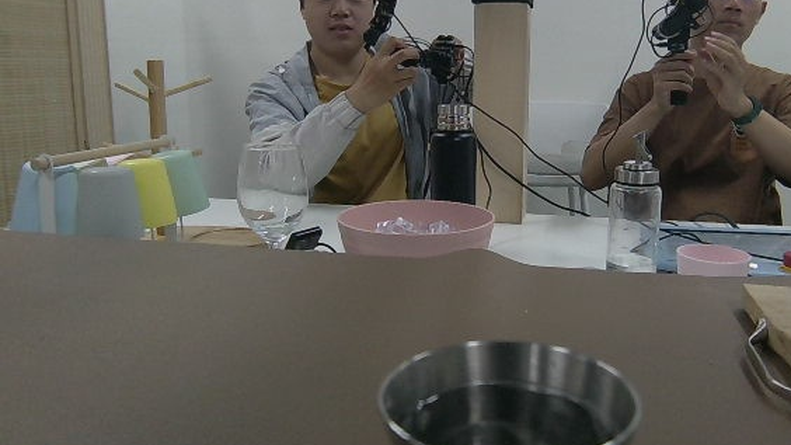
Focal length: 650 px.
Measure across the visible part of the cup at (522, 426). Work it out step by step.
Physical span ≈ 7.9 cm
Opposite edges: (387, 426), (637, 426)
Span in the image = 637 − 387 = 250 px
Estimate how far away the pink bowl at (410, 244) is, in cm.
76.2
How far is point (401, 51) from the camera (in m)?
1.173
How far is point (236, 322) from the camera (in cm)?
45.2
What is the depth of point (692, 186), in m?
1.476
